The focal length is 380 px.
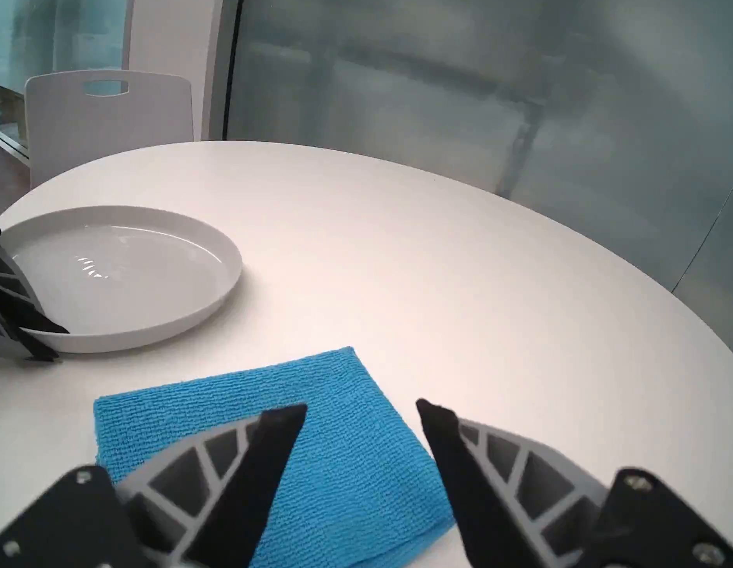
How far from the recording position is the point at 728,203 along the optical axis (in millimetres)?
674

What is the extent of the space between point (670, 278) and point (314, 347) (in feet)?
2.922

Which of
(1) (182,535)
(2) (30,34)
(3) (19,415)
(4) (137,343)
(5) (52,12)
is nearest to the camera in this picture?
(1) (182,535)

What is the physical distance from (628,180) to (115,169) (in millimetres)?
943

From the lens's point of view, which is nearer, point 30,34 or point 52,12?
point 52,12

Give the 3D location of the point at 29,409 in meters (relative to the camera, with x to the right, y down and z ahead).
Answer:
(-0.167, 0.060, 0.157)

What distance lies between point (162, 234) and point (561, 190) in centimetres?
84.9

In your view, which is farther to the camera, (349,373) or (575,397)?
(575,397)

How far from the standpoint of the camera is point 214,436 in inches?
3.21

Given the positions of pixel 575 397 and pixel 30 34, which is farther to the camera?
pixel 30 34

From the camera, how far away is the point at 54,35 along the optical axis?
5.499 feet

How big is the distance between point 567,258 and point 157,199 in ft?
1.863

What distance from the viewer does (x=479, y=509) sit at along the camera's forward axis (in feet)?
0.250

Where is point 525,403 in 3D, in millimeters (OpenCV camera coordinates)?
(113, 83, 258)

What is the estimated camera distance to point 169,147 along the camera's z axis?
0.562 metres

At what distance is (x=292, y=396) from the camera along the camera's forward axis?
0.198 meters

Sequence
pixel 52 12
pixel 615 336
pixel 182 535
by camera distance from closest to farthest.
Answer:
pixel 182 535
pixel 615 336
pixel 52 12

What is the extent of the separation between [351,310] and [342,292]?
26 millimetres

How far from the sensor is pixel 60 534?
0.154ft

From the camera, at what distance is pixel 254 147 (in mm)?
666

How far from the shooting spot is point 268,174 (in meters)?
0.554

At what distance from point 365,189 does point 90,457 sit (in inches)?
20.74

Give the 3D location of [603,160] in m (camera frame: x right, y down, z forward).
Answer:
(0.519, -0.275, 0.792)
